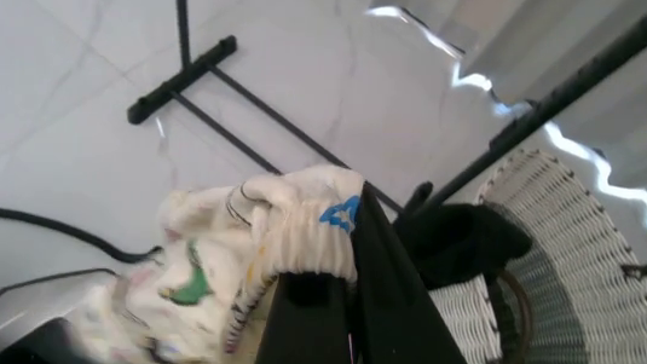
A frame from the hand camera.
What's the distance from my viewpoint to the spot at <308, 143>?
Somewhere near 1093 millimetres.
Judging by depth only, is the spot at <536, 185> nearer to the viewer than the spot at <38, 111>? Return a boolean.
true
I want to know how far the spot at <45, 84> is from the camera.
It's roughly 956 millimetres from the lens.
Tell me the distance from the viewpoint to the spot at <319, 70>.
Roughly 1229 millimetres.
